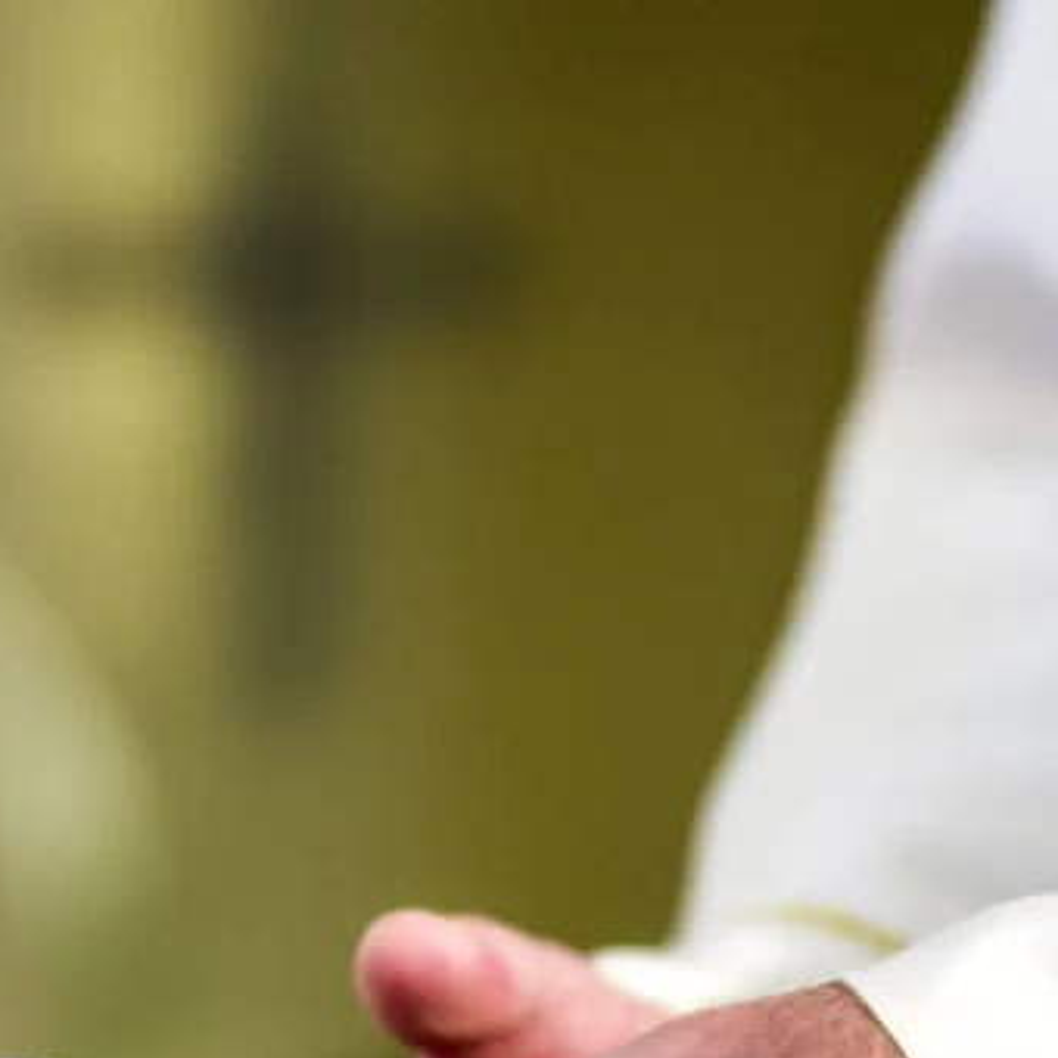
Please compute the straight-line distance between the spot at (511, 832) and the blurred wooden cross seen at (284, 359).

30 cm

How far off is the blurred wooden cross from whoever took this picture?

308 cm

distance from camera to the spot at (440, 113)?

306 cm

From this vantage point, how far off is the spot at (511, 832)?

305 cm

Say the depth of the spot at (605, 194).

304 cm

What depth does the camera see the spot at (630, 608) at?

305 cm

